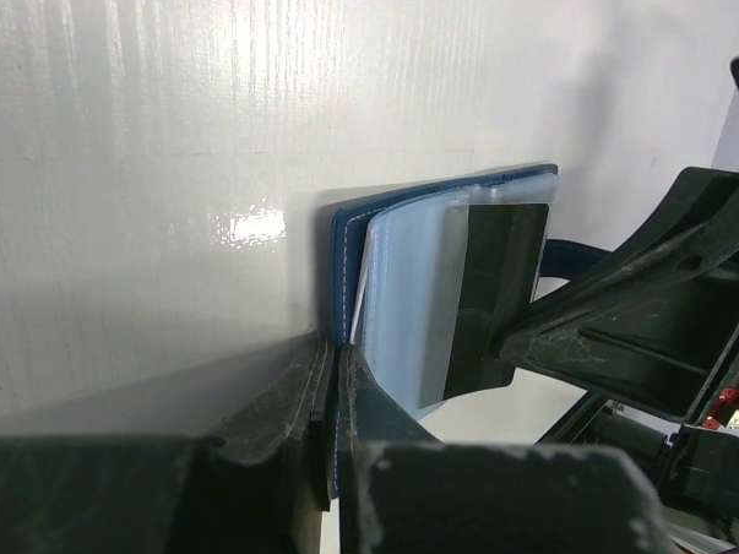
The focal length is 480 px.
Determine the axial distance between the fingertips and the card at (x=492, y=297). 4.7 cm
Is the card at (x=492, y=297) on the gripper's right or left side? right
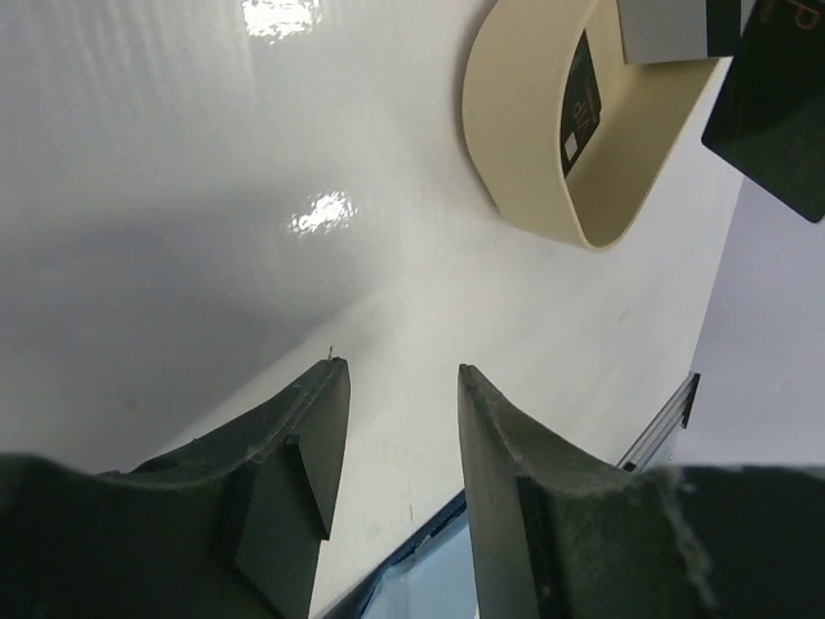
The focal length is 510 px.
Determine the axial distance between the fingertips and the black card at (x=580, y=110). 13.8 cm
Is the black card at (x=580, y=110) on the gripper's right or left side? right
